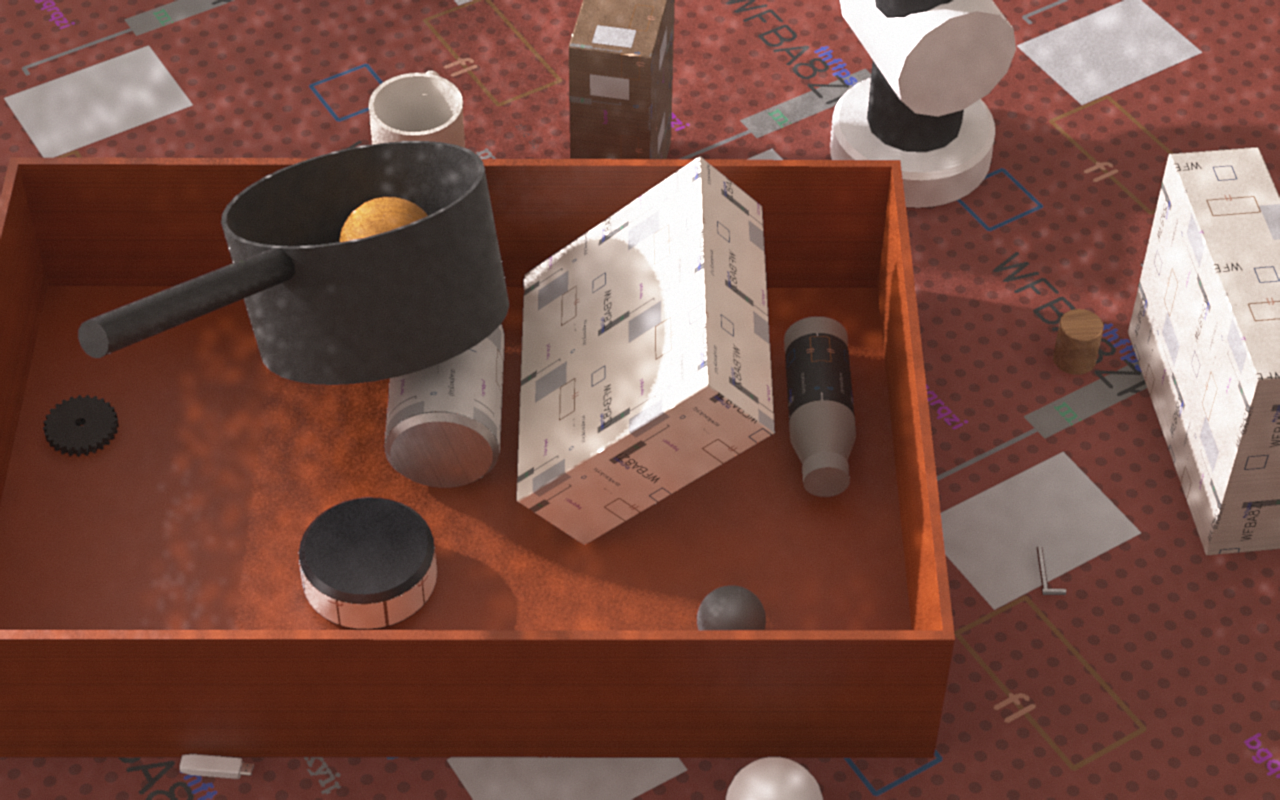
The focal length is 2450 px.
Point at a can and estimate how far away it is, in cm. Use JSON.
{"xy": [448, 417], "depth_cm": 155.9}
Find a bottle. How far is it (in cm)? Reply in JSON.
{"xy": [820, 402], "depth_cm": 160.8}
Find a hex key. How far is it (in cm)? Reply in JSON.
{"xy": [1044, 576], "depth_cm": 156.8}
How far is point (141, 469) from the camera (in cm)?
162.1
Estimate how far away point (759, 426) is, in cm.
149.5
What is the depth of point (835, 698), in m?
1.43
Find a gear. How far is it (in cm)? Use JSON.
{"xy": [78, 436], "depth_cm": 163.0}
